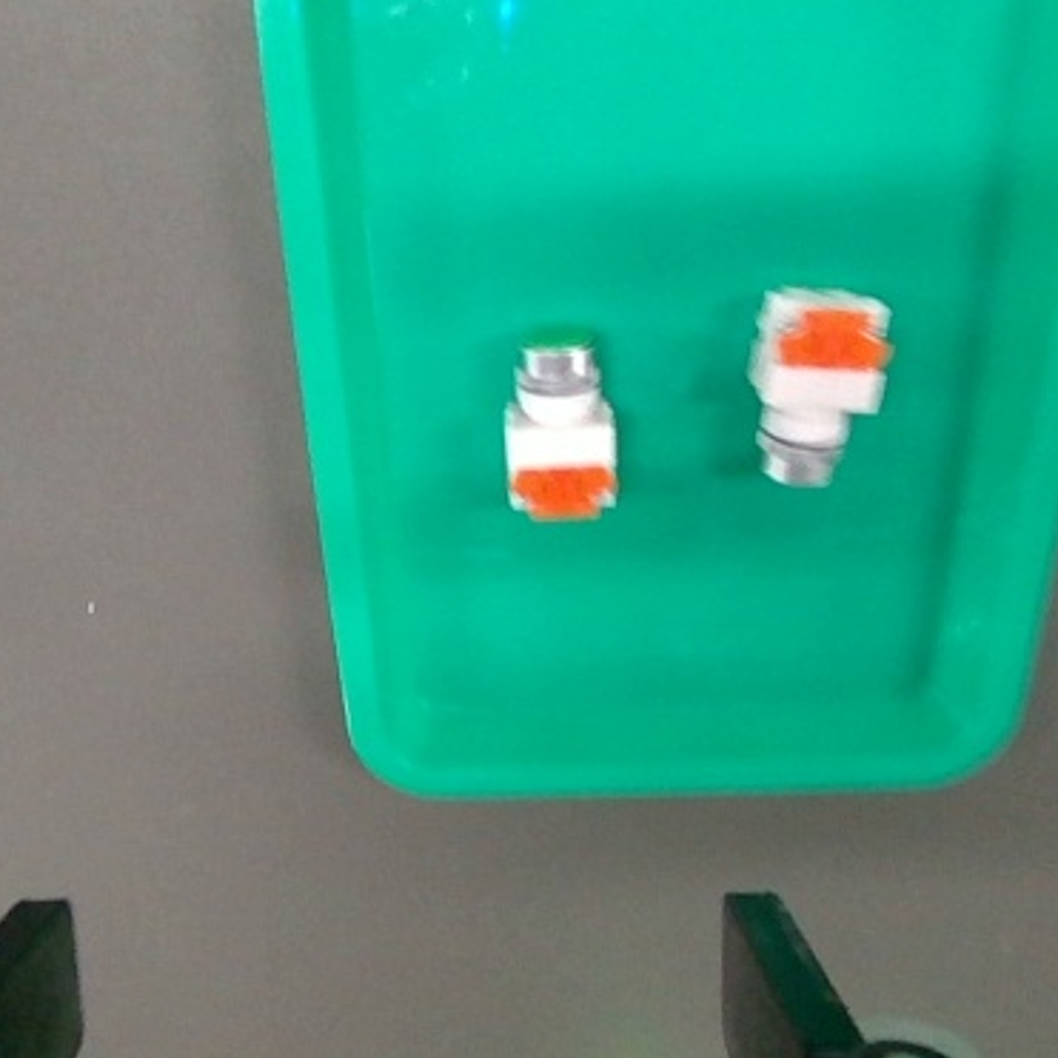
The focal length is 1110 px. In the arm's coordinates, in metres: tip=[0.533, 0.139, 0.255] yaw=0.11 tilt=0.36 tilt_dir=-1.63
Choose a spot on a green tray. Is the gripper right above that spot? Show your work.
Green tray: at (620, 95)
Going straight down, the gripper lands at: (486, 405)
Error right in the picture ≈ 0.045 m
Error up in the picture ≈ 0.105 m
Picture right, in the arm's axes = (cos(yaw), sin(yaw)) = (cos(0.11), sin(0.11)) = (0.994, 0.110)
Picture up, in the arm's axes = (-sin(yaw), cos(yaw)) = (-0.110, 0.994)
Move = error right · picture right + error up · picture up = 0.045 · (0.994, 0.110) + 0.105 · (-0.110, 0.994) = (0.033, 0.109) m
Target = tip + move = (0.533, 0.139) + (0.033, 0.109) = (0.566, 0.248) m
Distance to move = √(0.033² + 0.109²) = 0.114 m
Lined up (within 0.02 m)? 0.114 ≥ 0.02, so no
